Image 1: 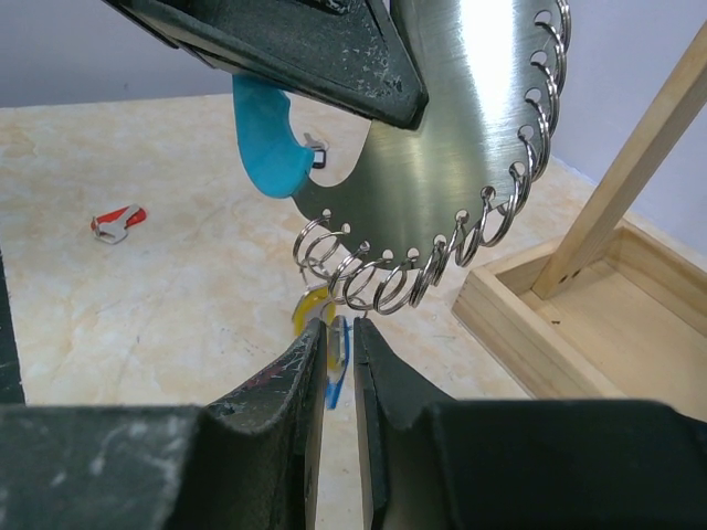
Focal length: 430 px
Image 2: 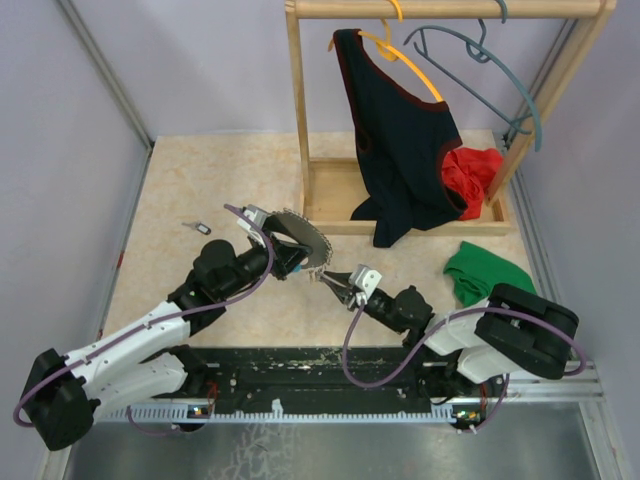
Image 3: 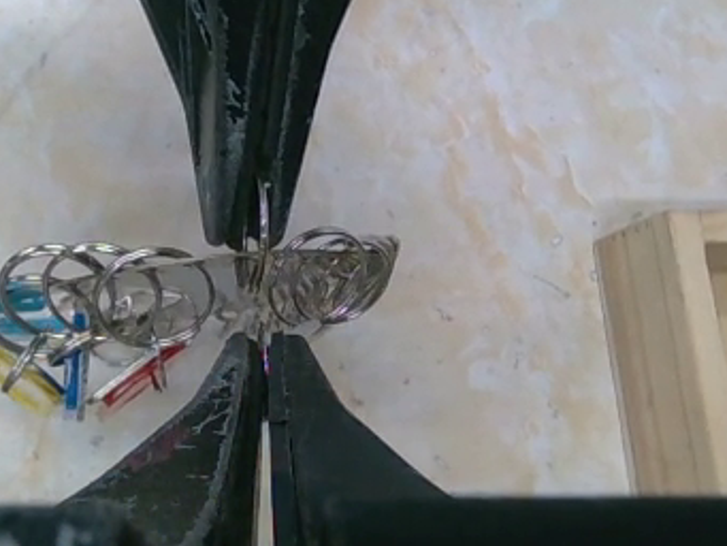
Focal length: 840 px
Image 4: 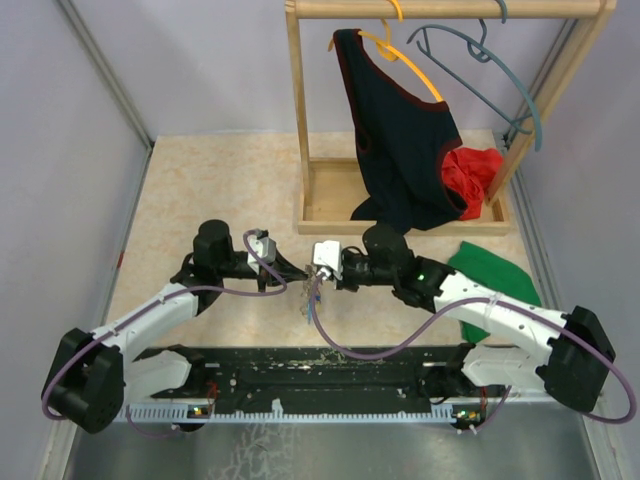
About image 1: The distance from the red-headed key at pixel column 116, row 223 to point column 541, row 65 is 38 centimetres.
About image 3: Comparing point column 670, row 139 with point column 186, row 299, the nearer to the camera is point column 186, row 299.
